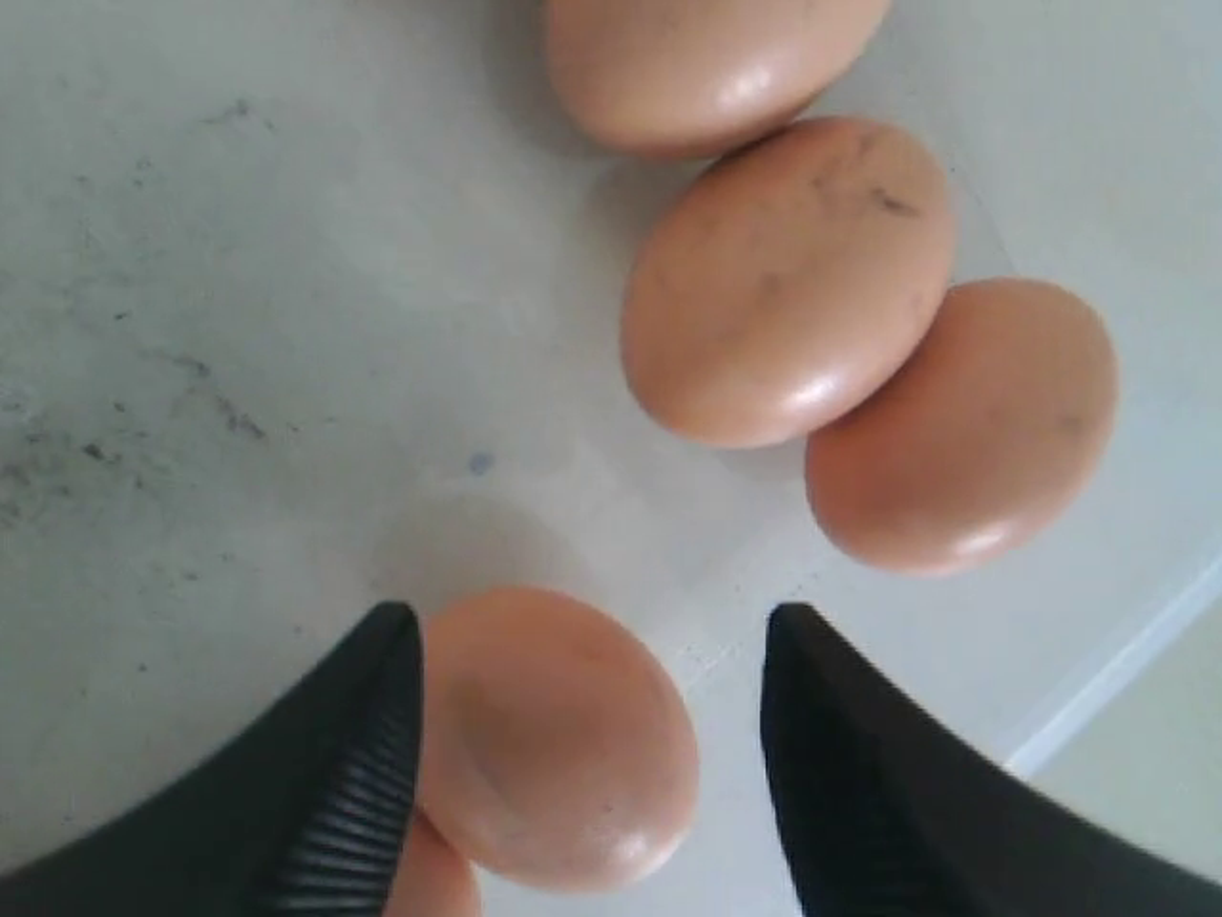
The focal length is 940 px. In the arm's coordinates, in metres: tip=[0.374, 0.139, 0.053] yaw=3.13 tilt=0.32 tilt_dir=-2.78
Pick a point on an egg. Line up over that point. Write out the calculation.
Egg: at (552, 734)
Where the gripper would land: (543, 575)
Gap right in the picture ≈ -0.004 m
Gap up in the picture ≈ -0.016 m
Picture right, in the arm's axes = (cos(yaw), sin(yaw)) = (cos(3.13), sin(3.13)) = (-1.000, 0.012)
Picture up, in the arm's axes = (-sin(yaw), cos(yaw)) = (-0.012, -1.000)
Move = gap right × picture right + gap up × picture up = -0.004 × (-1.000, 0.012) + (-0.016) × (-0.012, -1.000) = (0.004, 0.016) m
New position = tip + move = (0.374, 0.139) + (0.004, 0.016) = (0.378, 0.155) m
Length of the move = √(0.004² + 0.016²) = 0.016 m
Lined up already (within 0.02 m)? 0.016 < 0.02, so yes
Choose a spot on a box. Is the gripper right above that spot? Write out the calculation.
Box: at (228, 344)
Where the gripper would land: (543, 575)
Gap right in the picture ≈ -0.045 m
Gap up in the picture ≈ 0.033 m
Picture right, in the arm's axes = (cos(yaw), sin(yaw)) = (cos(3.13), sin(3.13)) = (-1.000, 0.012)
Picture up, in the arm's axes = (-sin(yaw), cos(yaw)) = (-0.012, -1.000)
Move = gap right × picture right + gap up × picture up = -0.045 × (-1.000, 0.012) + 0.033 × (-0.012, -1.000) = (0.045, -0.034) m
New position = tip + move = (0.374, 0.139) + (0.045, -0.034) = (0.419, 0.105) m
Length of the move = √(0.045² + (-0.034)²) = 0.056 m
Lined up (within 0.02 m)? 0.056 ≥ 0.02, so no
